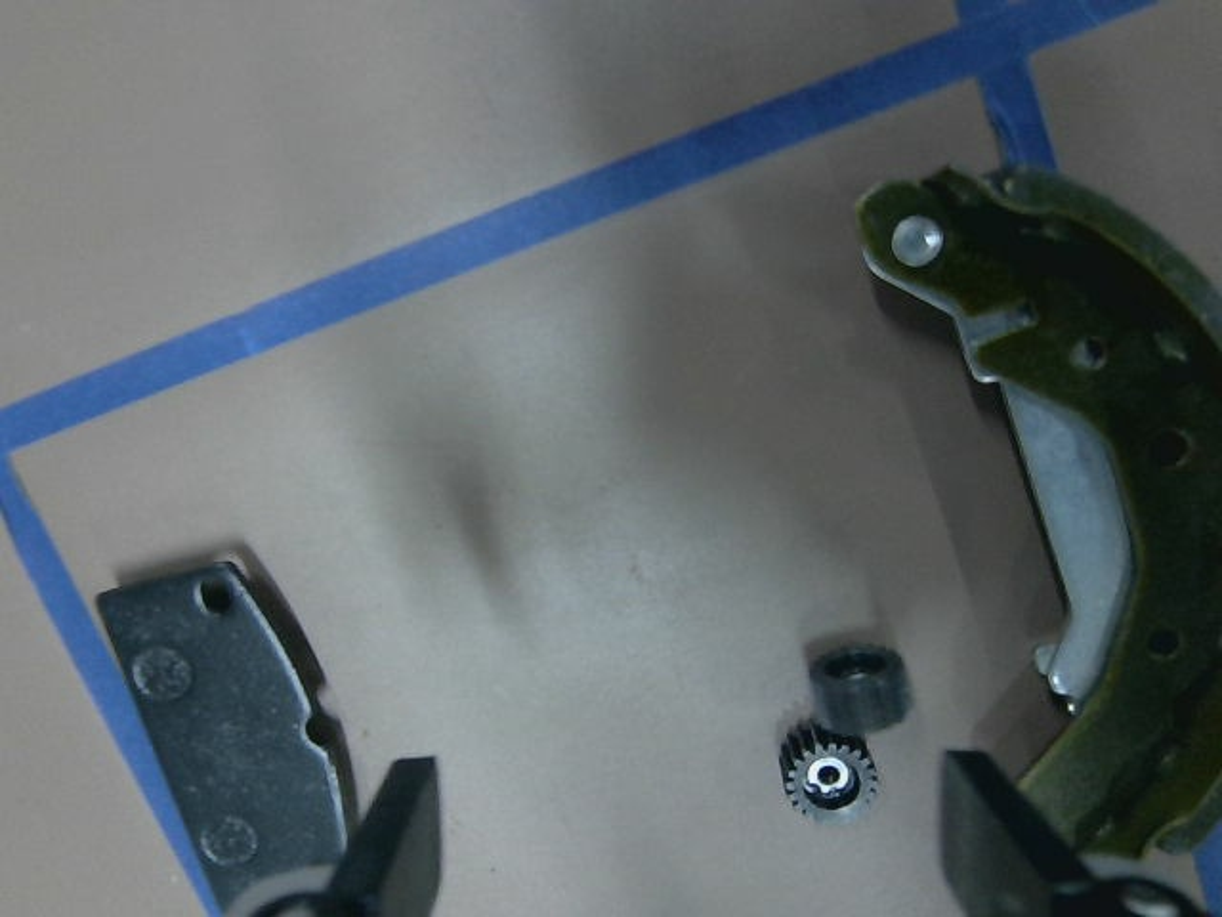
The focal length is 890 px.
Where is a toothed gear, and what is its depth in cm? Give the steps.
Location: (829, 772)
Opposite edges: (783, 772), (877, 772)
Span in pixels = 877 - 783 = 94 px
Actual span ~ 2.2 cm
Distance from the camera = focal length * actual span / span in pixels = 890 * 2.2 / 94 = 20.8 cm
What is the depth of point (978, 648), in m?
0.206
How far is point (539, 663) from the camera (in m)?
0.213
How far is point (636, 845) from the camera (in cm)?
22.2
